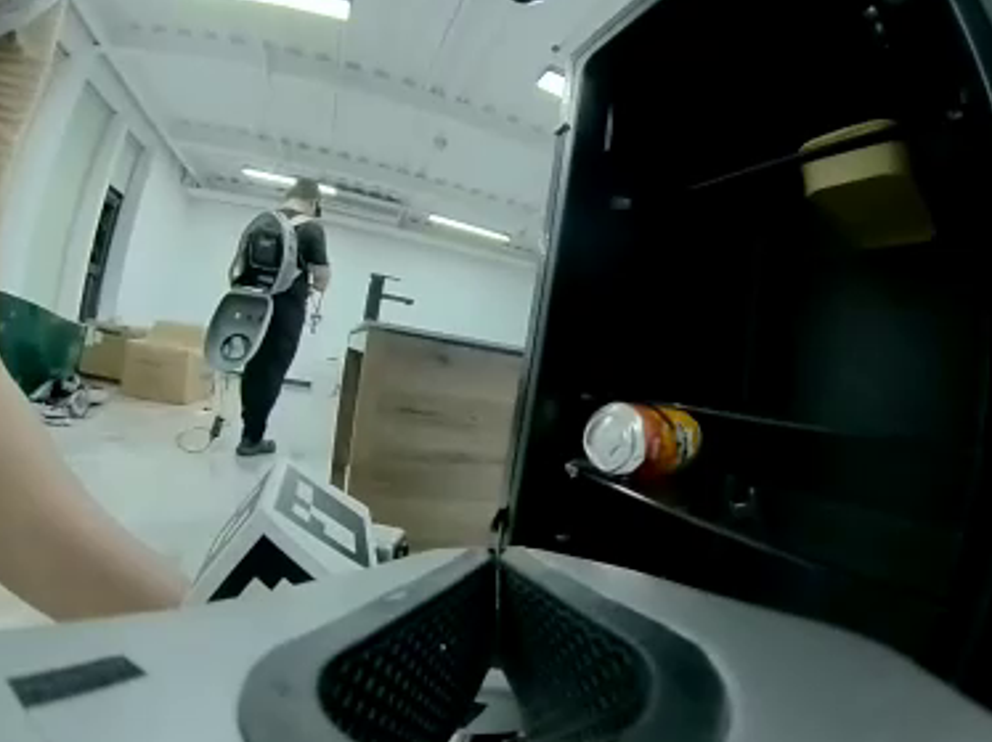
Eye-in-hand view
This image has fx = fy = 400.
In this image, is the can at (627, 441) narrower than 0.029 meters?
A: No
B: Yes
A
